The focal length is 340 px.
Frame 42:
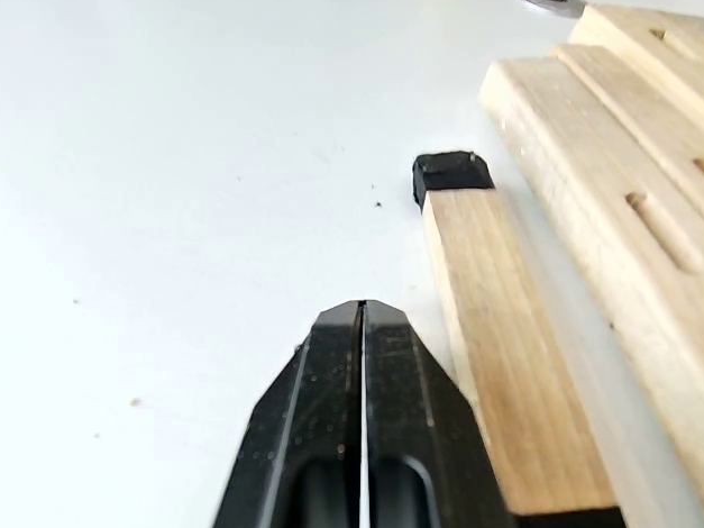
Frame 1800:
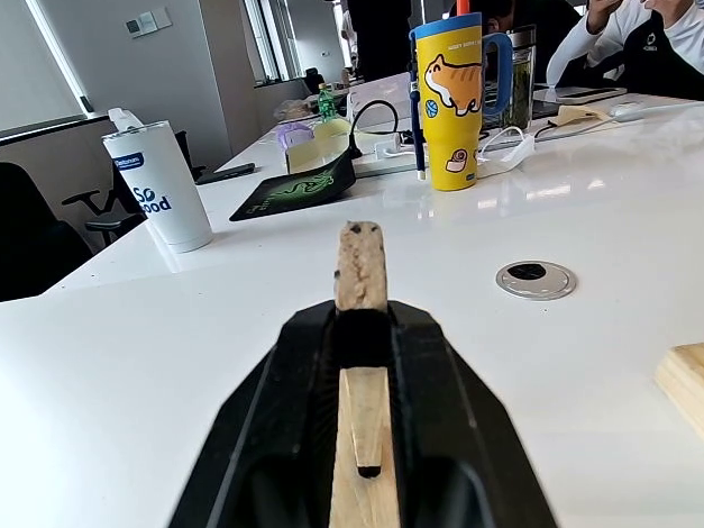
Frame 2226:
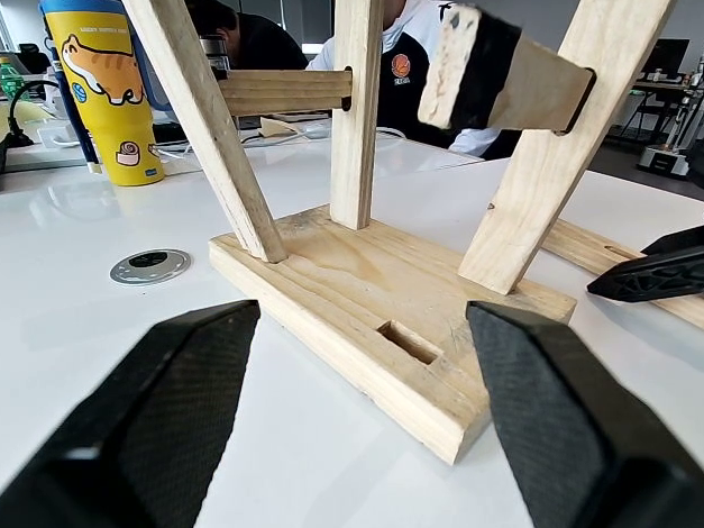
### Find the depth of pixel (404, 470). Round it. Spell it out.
Five inches

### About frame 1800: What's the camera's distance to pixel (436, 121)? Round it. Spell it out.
Nineteen inches

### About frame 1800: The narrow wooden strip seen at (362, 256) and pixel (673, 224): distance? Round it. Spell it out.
Fifteen inches

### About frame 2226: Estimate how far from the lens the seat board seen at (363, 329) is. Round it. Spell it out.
Seven inches

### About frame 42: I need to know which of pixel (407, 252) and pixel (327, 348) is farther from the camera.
Pixel (407, 252)

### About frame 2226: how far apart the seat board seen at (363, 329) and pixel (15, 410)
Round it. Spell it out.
Seven inches

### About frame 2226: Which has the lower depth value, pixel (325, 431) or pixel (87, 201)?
Pixel (325, 431)

